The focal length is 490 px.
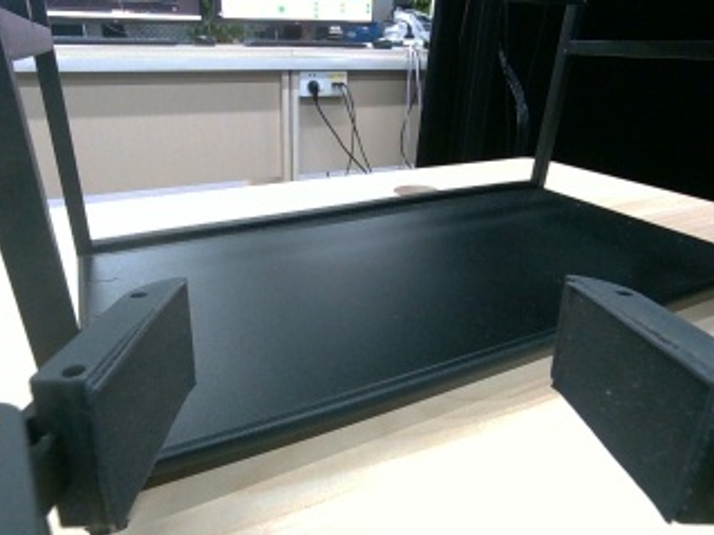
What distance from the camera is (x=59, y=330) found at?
0.12 meters

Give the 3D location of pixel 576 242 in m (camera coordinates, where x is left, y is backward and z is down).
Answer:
(-0.152, -0.344, -0.017)

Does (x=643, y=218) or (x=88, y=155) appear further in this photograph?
(x=88, y=155)

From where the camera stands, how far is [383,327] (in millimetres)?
234

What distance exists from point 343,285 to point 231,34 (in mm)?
1563

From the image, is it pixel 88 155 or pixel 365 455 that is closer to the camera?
pixel 365 455

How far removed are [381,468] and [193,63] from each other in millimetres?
1282

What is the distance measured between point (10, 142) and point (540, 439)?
0.19m

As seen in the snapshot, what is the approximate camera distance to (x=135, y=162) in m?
1.27

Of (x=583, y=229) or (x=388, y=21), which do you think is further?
(x=388, y=21)

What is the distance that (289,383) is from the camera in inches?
7.63

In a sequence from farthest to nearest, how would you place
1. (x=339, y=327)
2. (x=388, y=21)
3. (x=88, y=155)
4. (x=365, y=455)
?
(x=388, y=21) > (x=88, y=155) > (x=339, y=327) > (x=365, y=455)

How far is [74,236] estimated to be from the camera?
0.973ft

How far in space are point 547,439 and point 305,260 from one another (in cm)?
16.9

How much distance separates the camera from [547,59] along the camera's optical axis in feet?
3.90

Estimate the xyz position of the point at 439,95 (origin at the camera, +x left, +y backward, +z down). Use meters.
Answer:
(-0.223, -1.332, -0.467)

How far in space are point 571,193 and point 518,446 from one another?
1.269 feet

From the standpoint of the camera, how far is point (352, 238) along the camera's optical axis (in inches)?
13.14

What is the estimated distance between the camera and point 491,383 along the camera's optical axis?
8.33 inches

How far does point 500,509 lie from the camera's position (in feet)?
0.50

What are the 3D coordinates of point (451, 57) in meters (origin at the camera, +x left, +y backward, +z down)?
(-0.247, -1.296, -0.555)

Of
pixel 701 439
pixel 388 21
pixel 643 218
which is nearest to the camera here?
pixel 701 439

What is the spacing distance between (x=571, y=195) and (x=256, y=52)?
1.10m
